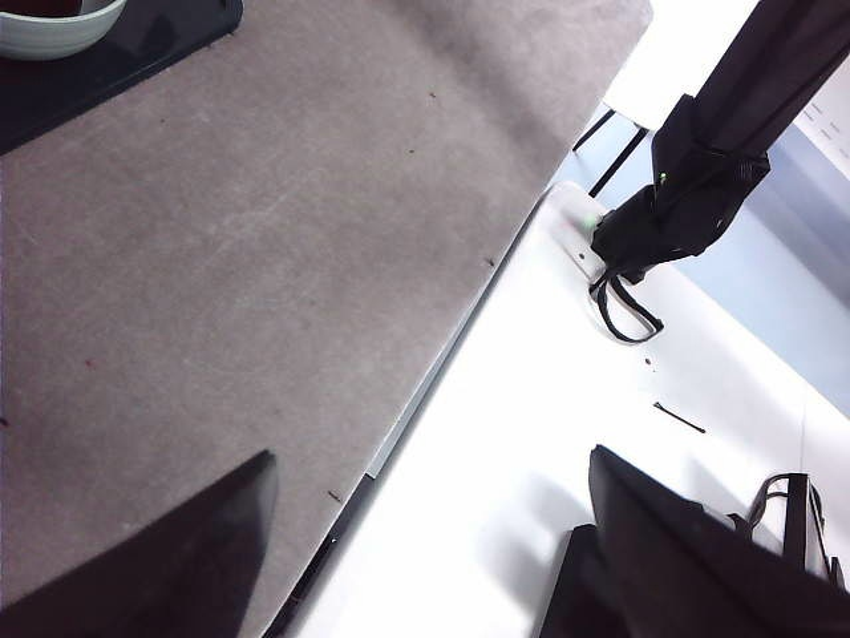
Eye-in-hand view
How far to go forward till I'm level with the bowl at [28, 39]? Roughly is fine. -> 23 cm ahead.
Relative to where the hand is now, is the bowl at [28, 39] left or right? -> It's left for the bowl at [28, 39].
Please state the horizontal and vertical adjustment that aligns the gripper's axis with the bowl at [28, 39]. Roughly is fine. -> It's 20 cm to the left and 10 cm up in the gripper's frame.
